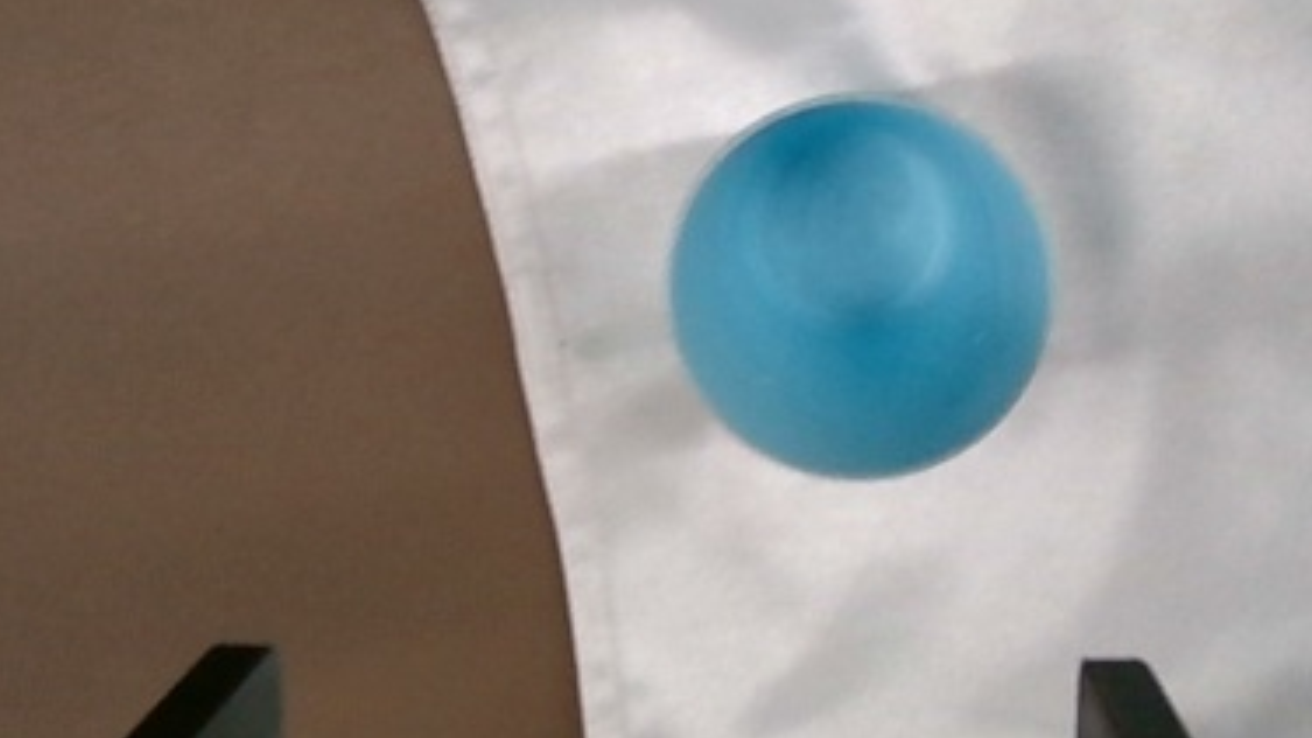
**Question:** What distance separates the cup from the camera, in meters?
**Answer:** Looks like 0.258 m.

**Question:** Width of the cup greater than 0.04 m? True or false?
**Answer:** True.

